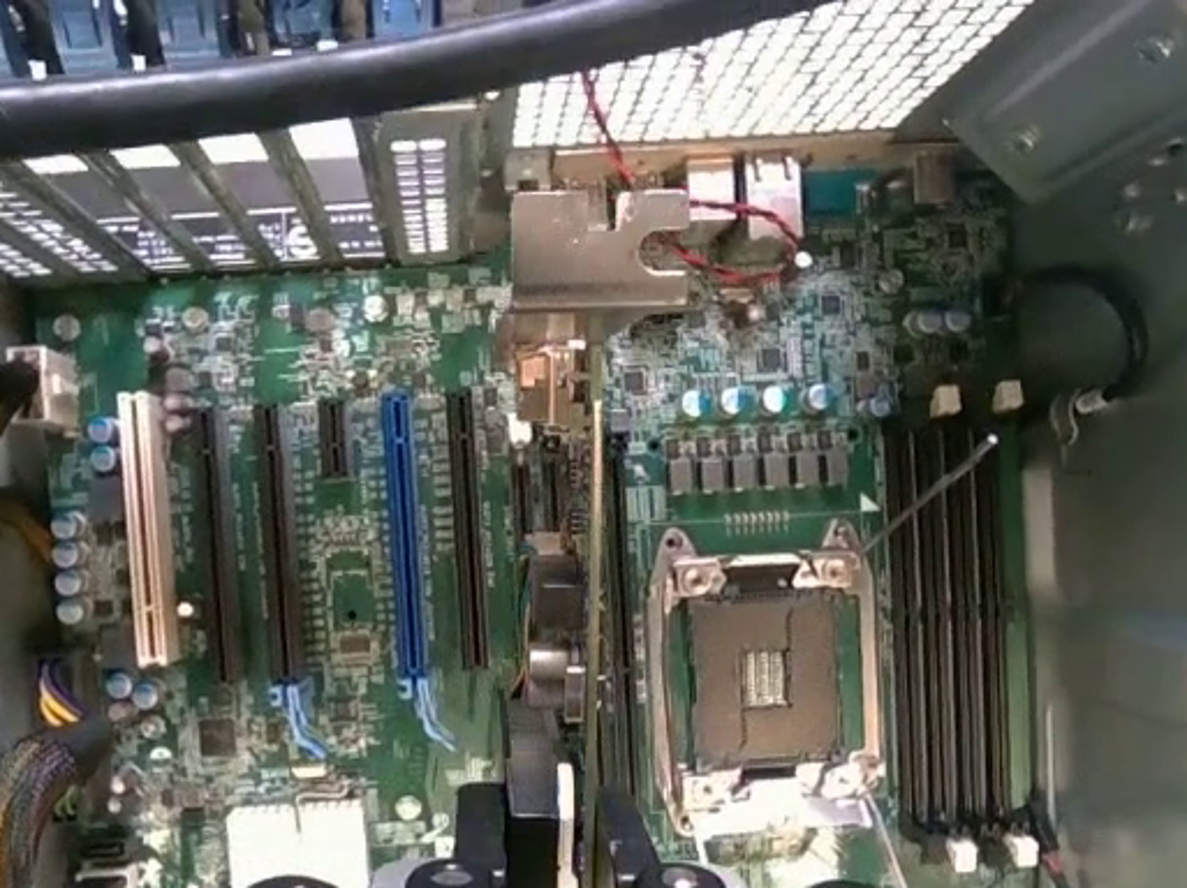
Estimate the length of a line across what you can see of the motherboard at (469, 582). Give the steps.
Real size ~ 31.6 cm
Edges: (60, 601), (1016, 557)
Size in the image = sqrt((1016 - 60)**2 + (601 - 557)**2) = 957 px
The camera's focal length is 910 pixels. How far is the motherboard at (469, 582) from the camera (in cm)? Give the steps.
Depth = focal length * real size / size in the image = 910 * 31.6 / 957 = 30.0 cm
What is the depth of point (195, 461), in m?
0.292
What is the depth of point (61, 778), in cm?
22.9
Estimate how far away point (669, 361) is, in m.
0.298
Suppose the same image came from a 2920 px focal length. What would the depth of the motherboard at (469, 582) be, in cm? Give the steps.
Depth = focal length * real size / size in the image = 2920 * 31.6 / 957 = 96.4 cm
